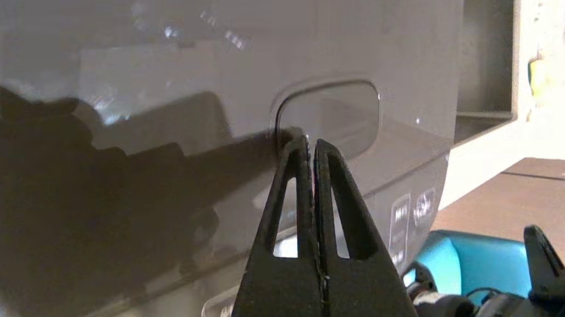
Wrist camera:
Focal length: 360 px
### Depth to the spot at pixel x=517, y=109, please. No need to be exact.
Approx. 75cm

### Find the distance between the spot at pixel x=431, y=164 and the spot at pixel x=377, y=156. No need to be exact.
Approx. 5cm

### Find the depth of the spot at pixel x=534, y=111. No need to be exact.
Approx. 78cm

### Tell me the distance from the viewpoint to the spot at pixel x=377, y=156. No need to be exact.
Approx. 19cm

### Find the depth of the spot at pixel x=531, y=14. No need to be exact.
Approx. 71cm

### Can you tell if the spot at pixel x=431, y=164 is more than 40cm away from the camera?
No

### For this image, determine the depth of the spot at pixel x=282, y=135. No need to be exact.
Approx. 14cm

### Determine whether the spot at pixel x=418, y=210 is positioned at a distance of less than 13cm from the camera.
No

